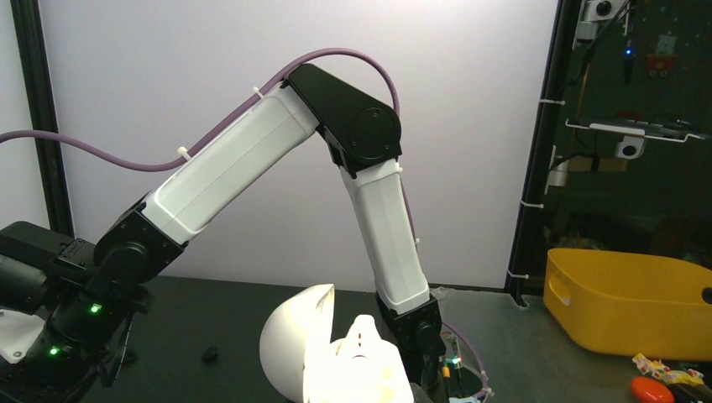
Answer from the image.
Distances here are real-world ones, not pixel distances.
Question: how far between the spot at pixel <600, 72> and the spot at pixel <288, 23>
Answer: I get 59.8 centimeters.

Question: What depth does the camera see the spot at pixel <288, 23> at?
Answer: I'd estimate 70.1 centimeters.

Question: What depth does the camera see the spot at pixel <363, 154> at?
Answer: 35.9 centimeters from the camera.

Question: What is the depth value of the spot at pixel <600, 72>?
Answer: It's roughly 67.6 centimeters from the lens.

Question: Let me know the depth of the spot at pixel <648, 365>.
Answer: It's about 57.5 centimeters away.

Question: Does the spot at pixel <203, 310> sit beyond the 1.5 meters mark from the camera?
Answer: Nope.

